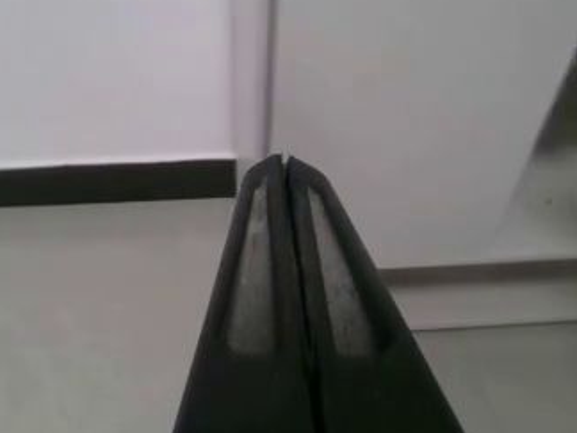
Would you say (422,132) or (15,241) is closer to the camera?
(422,132)

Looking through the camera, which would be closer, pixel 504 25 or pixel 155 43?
pixel 504 25

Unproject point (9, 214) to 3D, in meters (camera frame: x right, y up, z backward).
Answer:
(-0.351, 0.002, -0.697)

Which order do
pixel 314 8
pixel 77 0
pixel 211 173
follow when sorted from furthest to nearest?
pixel 211 173, pixel 77 0, pixel 314 8

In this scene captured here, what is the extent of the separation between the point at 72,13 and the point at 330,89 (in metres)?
0.323

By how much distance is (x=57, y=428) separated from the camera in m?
0.539

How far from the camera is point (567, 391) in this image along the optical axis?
618 millimetres

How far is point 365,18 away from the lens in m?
0.357

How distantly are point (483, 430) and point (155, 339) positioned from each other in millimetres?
339

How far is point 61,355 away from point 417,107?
43.3 centimetres

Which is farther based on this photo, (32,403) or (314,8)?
(32,403)

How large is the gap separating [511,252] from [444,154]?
173mm

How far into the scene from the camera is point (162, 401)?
0.567 m

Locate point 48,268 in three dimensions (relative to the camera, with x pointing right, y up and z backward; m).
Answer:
(-0.280, -0.060, -0.654)

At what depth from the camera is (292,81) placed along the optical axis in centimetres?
37.8

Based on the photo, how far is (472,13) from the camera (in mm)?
368

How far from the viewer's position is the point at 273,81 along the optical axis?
0.377 meters

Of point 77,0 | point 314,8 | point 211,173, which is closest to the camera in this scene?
point 314,8

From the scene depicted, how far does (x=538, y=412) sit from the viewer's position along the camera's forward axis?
599mm

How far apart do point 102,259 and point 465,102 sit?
446 mm

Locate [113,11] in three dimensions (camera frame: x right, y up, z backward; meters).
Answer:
(-0.178, 0.207, -0.565)

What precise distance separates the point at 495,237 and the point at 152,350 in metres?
0.363

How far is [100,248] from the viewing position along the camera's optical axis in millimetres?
679
